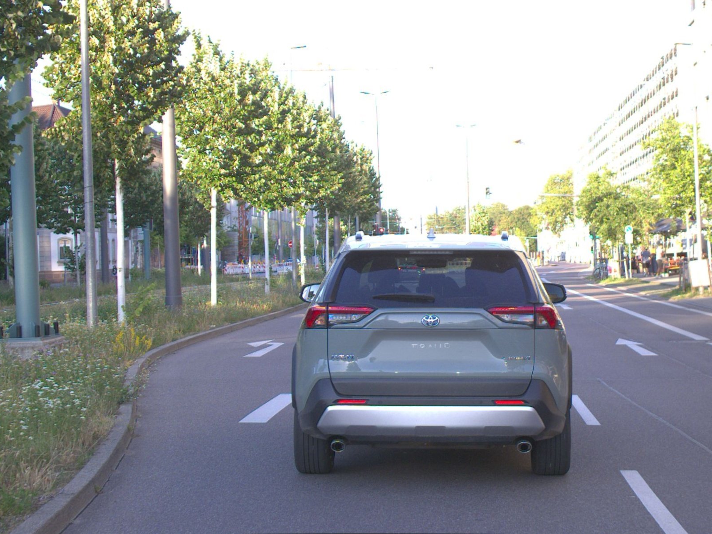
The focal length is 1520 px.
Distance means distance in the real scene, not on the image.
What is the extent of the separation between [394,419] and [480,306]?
128 cm

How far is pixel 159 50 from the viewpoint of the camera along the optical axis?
26.9 m

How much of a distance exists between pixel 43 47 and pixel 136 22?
32.1ft

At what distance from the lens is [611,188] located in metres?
79.2

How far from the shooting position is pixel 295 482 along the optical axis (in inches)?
385

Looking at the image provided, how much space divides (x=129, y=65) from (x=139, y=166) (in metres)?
1.80

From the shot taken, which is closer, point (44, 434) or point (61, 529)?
point (61, 529)

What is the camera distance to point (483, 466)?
29.2ft

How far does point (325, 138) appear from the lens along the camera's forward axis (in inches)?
1870

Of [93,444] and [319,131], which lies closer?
[93,444]

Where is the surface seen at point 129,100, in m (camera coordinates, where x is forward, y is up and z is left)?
(27.14, 2.95, 4.04)

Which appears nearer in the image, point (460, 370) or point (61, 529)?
point (61, 529)

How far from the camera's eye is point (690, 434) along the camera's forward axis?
1329 cm

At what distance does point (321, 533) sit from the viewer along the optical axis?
8546 millimetres

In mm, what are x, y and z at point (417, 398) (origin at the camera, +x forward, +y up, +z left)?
(8899, -759, -358)

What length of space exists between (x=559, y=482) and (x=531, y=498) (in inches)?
15.9

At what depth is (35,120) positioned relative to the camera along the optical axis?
68.1 ft

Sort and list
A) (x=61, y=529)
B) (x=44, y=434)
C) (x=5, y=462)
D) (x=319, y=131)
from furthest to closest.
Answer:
(x=319, y=131) > (x=44, y=434) > (x=5, y=462) > (x=61, y=529)

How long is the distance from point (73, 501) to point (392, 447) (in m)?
1.91

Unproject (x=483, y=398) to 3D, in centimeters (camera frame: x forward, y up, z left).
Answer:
(887, -76, -74)

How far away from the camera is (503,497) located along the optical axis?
9.79 m

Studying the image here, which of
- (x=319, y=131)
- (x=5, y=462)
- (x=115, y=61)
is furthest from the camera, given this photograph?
(x=319, y=131)

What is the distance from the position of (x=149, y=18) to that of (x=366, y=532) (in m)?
19.9
